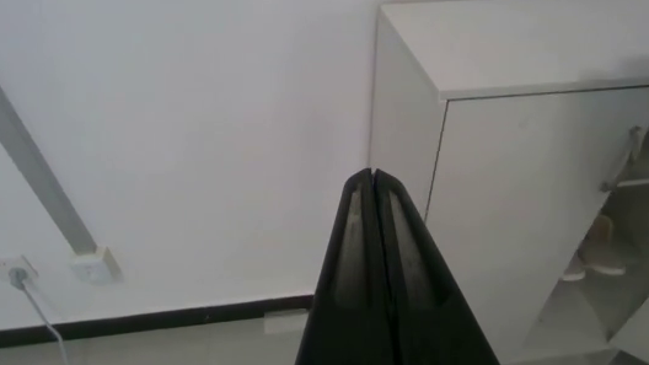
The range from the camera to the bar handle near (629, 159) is 0.444 m.
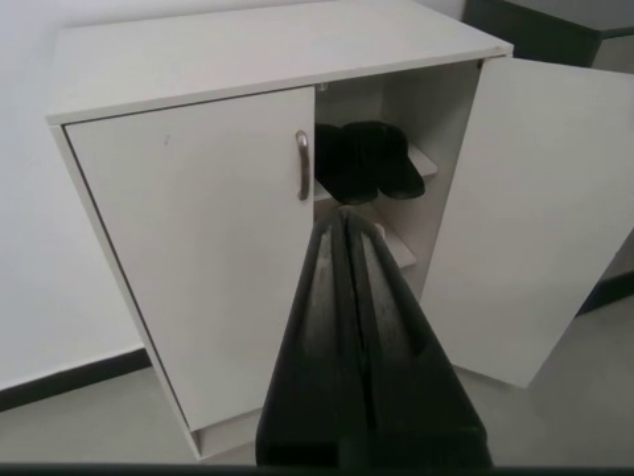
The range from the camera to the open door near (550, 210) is 0.625 m.
